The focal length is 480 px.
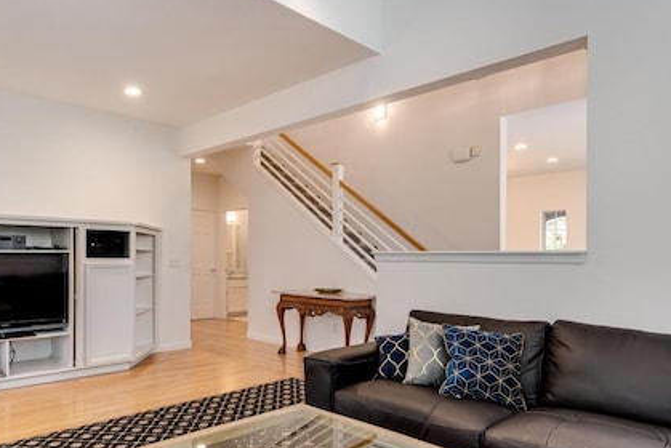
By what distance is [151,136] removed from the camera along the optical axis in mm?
5559

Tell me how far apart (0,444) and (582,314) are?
140 inches

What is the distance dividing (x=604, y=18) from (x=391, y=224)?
3.69 meters

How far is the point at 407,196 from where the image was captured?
6.43 meters

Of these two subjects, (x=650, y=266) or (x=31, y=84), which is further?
(x=31, y=84)

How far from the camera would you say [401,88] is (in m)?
3.80

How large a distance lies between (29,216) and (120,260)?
3.13 feet

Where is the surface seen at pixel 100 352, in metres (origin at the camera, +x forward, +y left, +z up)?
(4.31, 2.28, -1.25)

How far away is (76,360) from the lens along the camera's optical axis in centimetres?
414

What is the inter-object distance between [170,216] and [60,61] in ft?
7.64

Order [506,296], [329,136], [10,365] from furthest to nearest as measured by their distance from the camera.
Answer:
[329,136] > [10,365] > [506,296]

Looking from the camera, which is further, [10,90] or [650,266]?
[10,90]

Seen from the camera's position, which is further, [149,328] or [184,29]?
[149,328]

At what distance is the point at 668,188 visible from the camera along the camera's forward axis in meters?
2.81

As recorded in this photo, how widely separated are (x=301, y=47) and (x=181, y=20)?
94 centimetres

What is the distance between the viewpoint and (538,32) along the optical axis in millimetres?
3223

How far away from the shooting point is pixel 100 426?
9.71ft

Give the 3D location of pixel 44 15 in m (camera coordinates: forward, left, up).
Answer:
(3.03, 1.93, 1.38)

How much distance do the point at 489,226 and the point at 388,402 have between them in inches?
139

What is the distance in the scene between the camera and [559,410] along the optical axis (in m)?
2.51

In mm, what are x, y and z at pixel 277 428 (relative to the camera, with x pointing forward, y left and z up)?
(2099, 263, -923)

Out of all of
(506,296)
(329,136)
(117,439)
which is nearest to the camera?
(117,439)

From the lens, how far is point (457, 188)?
19.7ft
